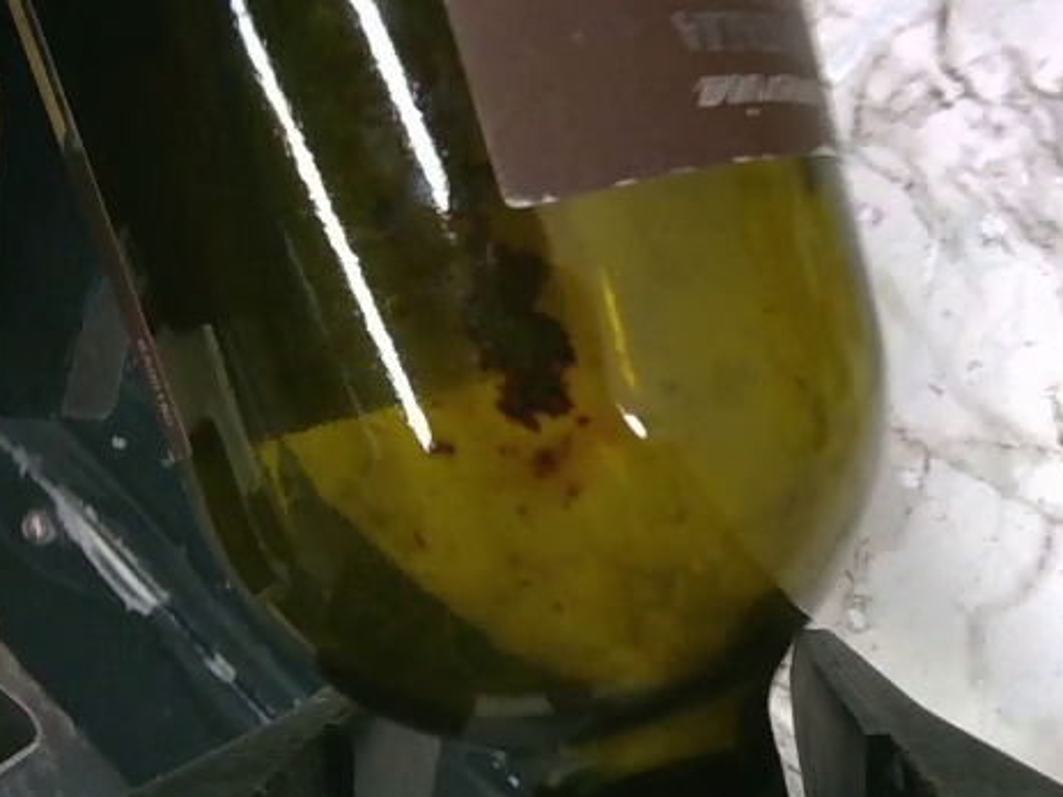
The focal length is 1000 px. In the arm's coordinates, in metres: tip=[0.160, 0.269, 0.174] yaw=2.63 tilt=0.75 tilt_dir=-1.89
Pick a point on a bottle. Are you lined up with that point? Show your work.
Bottle: pixel (467, 203)
Where the gripper would land if it went straight down: (622, 647)
Error right in the image ~ 0.003 m
Error up in the image ~ 0.054 m
Image right, in the arm's axes = (cos(yaw), sin(yaw)) = (cos(2.63), sin(2.63)) = (-0.872, 0.490)
Image up, in the arm's axes = (-sin(yaw), cos(yaw)) = (-0.490, -0.872)
Move = error right * image right + error up * image up = 0.003 * (-0.872, 0.490) + 0.054 * (-0.490, -0.872) = (-0.029, -0.046) m
Target = tip + move = (0.160, 0.269) + (-0.029, -0.046) = (0.131, 0.223) m
Length of the move = sqrt((-0.029)**2 + (-0.046)**2) = 0.054 m
Lined up (within 0.02 m)? 0.054 >= 0.02, so no
